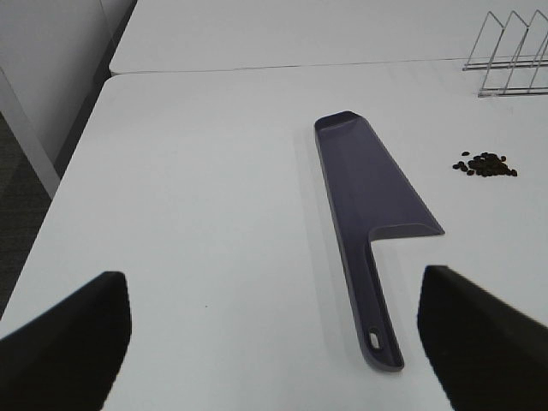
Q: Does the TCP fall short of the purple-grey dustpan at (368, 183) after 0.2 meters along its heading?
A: Yes
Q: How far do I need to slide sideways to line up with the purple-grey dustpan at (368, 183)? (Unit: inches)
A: 4.8 inches right
